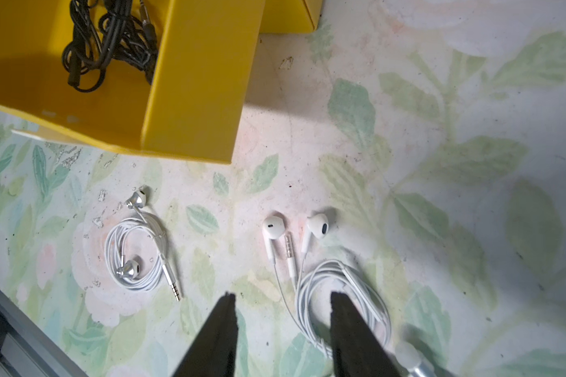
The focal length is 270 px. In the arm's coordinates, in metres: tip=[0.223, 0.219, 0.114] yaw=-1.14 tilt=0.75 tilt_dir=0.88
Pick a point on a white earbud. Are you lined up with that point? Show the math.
White earbud: pixel (317, 227)
Spot straight below the gripper: (333, 257)
Gap right in the picture ≈ -0.009 m
Gap up in the picture ≈ 0.019 m
Picture right, in the arm's axes = (cos(yaw), sin(yaw)) = (cos(-1.14), sin(-1.14)) = (0.418, -0.909)
Picture up, in the arm's axes = (-sin(yaw), cos(yaw)) = (0.909, 0.418)
Move = gap right * picture right + gap up * picture up = -0.009 * (0.418, -0.909) + 0.019 * (0.909, 0.418) = (0.014, 0.016) m
Goal = tip + move = (0.223, 0.219) + (0.014, 0.016) = (0.237, 0.235) m
Distance to move = sqrt(0.014^2 + 0.016^2) = 0.021 m
Lined up (within 0.02 m)? 0.021 >= 0.02, so no
